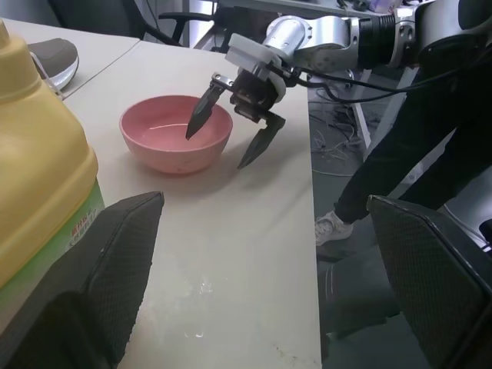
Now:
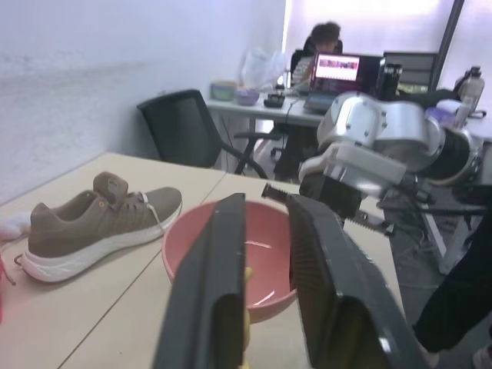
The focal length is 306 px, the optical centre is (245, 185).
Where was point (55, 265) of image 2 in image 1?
out of view
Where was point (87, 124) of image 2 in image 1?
out of view
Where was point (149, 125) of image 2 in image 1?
out of view
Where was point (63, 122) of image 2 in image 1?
out of view
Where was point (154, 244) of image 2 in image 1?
hidden
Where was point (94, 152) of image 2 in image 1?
out of view
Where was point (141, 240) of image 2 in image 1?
hidden
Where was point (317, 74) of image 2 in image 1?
out of view
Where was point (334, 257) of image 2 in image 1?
on the gripper
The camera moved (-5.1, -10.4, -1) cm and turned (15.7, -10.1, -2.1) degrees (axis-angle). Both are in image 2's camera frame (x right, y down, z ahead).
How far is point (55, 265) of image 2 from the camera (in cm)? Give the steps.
In image 1: out of view, so can't triangulate
Depth by eye: about 42.4 cm
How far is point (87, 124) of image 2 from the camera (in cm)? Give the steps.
In image 1: out of view, so can't triangulate
Depth by eye: about 79.2 cm
